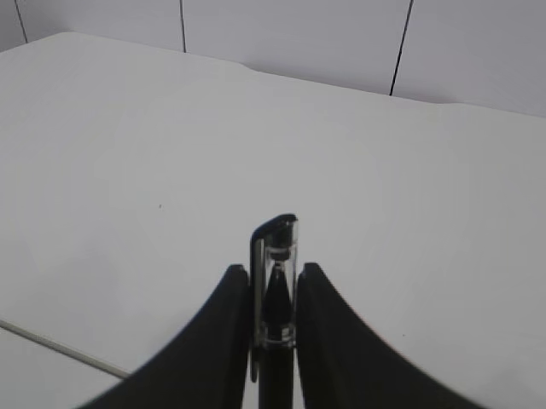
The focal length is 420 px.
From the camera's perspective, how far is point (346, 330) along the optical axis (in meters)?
0.08

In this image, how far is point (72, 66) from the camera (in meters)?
0.74

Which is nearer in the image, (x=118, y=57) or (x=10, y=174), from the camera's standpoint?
(x=10, y=174)

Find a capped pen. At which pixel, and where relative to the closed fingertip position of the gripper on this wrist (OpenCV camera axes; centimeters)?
(275, 289), offset (0.1, 0.1, -1.2)

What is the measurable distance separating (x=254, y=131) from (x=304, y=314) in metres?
0.48

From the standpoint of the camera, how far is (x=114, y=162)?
0.49 m

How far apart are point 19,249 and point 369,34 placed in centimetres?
55.2

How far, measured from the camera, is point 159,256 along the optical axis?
0.37 meters

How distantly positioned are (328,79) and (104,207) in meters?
0.45

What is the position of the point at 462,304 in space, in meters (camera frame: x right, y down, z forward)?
(0.153, 0.095, 0.344)

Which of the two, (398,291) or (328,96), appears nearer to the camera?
(398,291)

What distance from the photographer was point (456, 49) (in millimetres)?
624

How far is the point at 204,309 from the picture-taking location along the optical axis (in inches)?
3.59

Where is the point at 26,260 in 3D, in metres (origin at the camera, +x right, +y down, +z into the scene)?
(-0.214, 0.062, 0.364)

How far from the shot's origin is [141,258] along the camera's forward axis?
1.217 ft

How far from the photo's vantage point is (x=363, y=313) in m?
0.33

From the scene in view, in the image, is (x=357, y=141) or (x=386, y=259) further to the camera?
(x=357, y=141)

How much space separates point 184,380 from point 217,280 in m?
0.29
